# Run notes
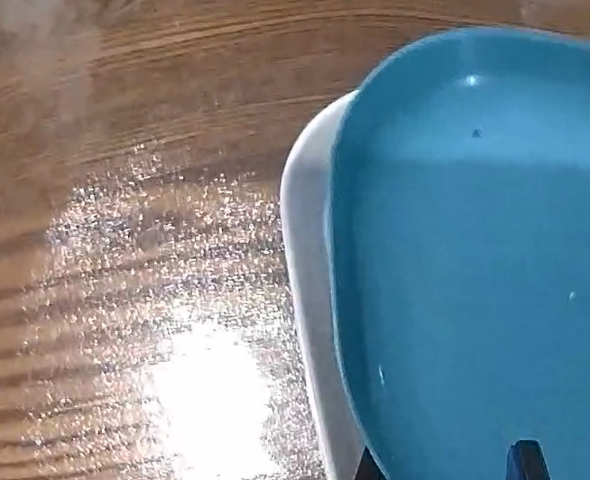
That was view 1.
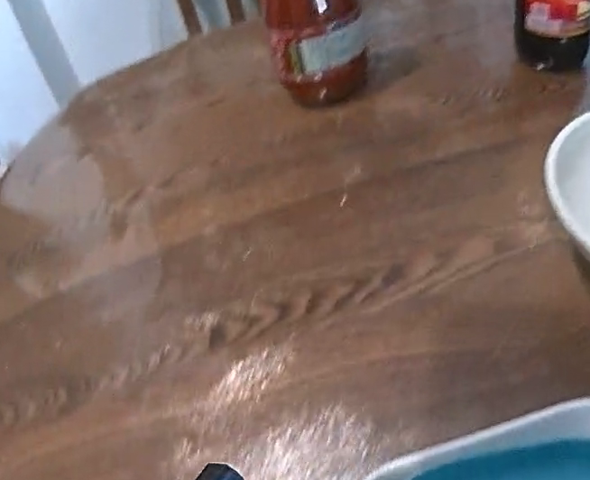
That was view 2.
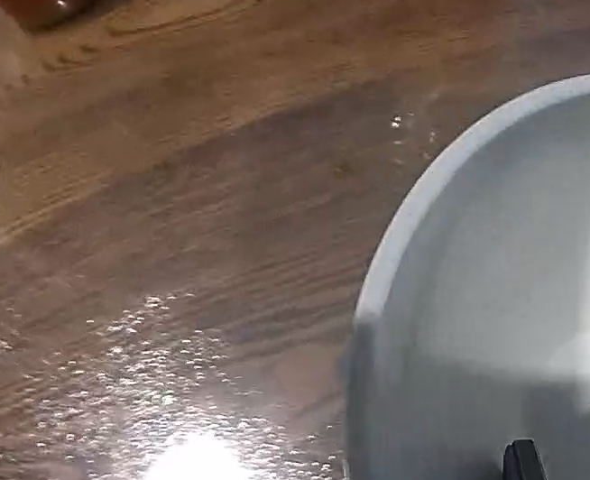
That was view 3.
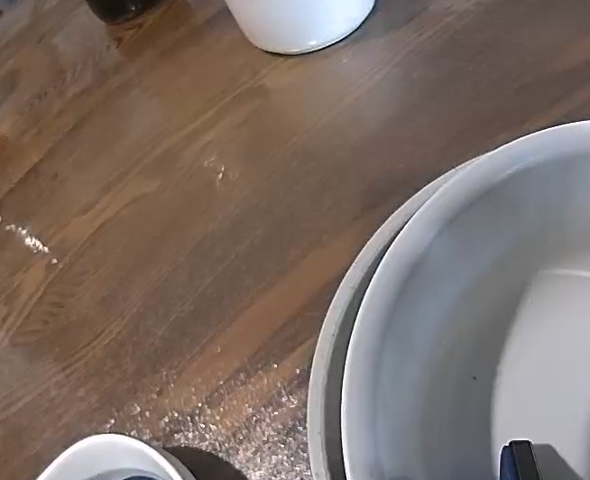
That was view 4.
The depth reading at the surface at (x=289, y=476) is 16.9 cm.
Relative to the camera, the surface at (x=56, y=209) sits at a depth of 28.3 cm.
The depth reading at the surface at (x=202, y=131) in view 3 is 18.4 cm.
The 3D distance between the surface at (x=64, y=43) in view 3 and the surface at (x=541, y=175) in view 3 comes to 20.2 cm.
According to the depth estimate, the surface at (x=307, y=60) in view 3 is 19.3 cm from the camera.
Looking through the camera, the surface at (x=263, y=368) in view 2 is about 28.4 cm away.
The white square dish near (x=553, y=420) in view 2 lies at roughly 19.5 cm from the camera.
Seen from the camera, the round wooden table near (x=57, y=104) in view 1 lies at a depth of 21.0 cm.
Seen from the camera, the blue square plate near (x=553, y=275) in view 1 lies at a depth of 13.3 cm.
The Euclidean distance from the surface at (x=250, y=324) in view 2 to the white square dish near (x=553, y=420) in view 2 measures 17.0 cm.
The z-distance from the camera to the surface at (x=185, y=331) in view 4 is 21.3 cm.
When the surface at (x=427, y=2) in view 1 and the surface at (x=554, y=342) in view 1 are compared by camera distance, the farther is the surface at (x=427, y=2) in view 1.
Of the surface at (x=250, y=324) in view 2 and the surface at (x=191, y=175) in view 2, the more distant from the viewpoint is the surface at (x=191, y=175) in view 2.
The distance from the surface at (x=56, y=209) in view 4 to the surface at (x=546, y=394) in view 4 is 25.8 cm.
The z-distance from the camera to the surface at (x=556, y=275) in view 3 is 12.2 cm.
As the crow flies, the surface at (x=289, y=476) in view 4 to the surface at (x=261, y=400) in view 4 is 2.9 cm.
